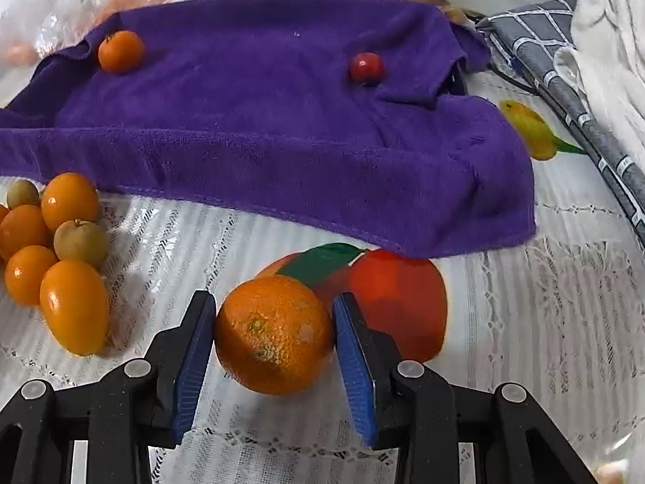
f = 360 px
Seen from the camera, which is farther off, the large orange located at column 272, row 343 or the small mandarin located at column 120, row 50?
The small mandarin is farther.
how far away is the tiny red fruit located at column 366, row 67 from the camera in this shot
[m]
Its depth is about 0.21 metres.
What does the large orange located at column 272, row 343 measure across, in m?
0.04 metres, roughly.
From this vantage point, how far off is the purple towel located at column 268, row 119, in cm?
21 centimetres from the camera.
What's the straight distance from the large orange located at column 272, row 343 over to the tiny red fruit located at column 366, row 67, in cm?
Best guess: 18 centimetres.
